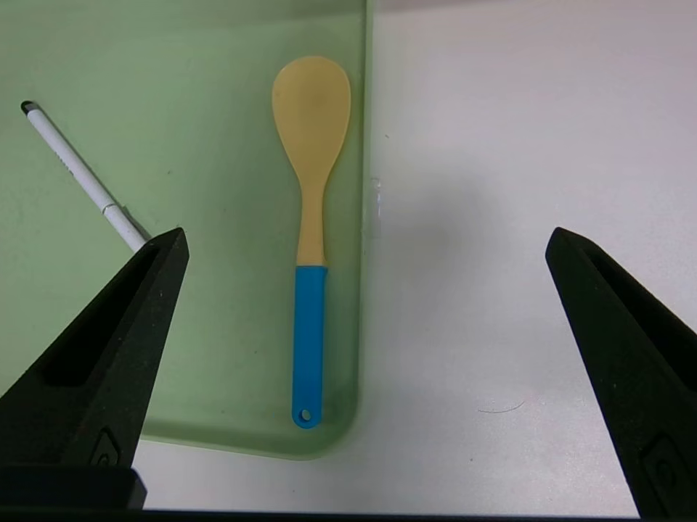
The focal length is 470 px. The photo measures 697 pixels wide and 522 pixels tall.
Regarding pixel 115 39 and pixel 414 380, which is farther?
pixel 115 39

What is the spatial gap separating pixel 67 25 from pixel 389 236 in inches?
9.35

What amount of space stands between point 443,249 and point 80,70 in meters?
0.239

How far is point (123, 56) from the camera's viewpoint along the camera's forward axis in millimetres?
272

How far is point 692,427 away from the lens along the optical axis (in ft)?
0.247

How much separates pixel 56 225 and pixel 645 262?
0.315 meters

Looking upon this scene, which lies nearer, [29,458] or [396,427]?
[29,458]

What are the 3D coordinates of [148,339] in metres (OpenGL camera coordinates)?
(-0.042, -0.017, -0.097)

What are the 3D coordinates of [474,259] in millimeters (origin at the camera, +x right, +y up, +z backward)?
(60, 1, -231)

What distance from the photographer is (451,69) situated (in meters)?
0.240

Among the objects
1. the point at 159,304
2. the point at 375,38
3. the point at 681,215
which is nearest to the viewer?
the point at 159,304

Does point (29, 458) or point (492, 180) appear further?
point (492, 180)

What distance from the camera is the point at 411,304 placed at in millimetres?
235

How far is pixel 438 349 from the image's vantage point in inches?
9.11

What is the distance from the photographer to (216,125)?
0.258m

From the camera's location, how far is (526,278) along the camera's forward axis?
22.6 cm

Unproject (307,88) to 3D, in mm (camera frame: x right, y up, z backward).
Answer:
(-21, 86, -235)

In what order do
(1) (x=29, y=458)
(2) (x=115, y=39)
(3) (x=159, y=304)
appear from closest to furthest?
(1) (x=29, y=458), (3) (x=159, y=304), (2) (x=115, y=39)

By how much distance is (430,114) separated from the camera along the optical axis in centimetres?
24.0

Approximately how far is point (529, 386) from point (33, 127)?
1.044 feet

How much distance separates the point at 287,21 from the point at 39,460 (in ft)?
0.816

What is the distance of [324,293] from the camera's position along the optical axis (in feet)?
0.755

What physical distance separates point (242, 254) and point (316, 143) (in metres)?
0.070
